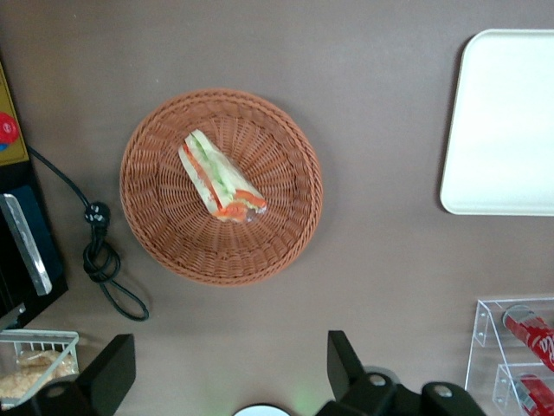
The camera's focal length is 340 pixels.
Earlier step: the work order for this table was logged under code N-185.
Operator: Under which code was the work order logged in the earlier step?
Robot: N-185
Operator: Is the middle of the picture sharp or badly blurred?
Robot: fairly sharp
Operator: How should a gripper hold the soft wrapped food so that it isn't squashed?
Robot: gently, with light pressure
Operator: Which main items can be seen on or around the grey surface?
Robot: wicker basket, wrapped food, white tray, red cans, black cord, white plastic basket, clear bin
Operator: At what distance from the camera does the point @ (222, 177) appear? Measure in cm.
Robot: 46.0
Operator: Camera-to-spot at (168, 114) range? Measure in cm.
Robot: 45.8
